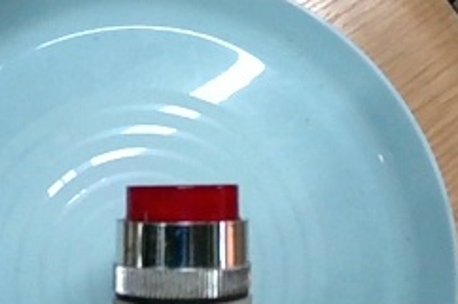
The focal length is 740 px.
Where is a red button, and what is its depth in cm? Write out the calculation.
Location: (152, 201)
Opposite edges: (127, 203), (237, 203)
Apparent size = 237 - 127 = 110 px
True size ~ 2.3 cm
Depth = focal length * true size / apparent size = 740 * 2.3 / 110 = 15.5 cm
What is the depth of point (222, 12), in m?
0.256
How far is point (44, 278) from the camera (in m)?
0.250
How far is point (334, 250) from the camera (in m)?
0.251
